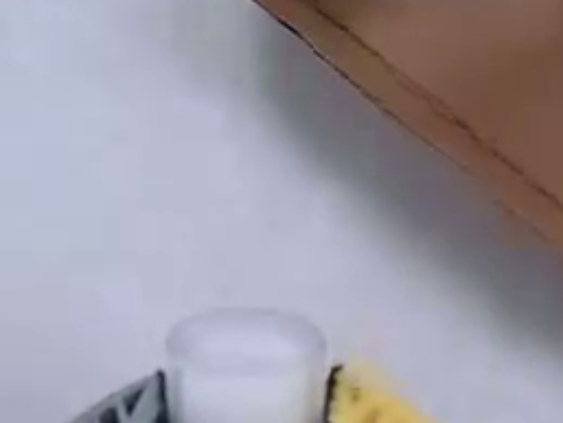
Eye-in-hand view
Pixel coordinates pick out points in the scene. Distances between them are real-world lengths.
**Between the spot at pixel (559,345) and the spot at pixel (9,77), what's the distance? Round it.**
Somewhere around 7 inches.

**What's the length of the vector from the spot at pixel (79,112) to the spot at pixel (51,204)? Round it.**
Roughly 1 inch.

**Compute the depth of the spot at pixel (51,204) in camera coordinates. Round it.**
The camera is 11 inches from the spot at pixel (51,204).

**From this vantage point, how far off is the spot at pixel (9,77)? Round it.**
11 inches from the camera.

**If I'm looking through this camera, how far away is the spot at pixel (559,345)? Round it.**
Estimated at 10 inches.

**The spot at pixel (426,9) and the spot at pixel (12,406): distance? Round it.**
About 7 inches apart.

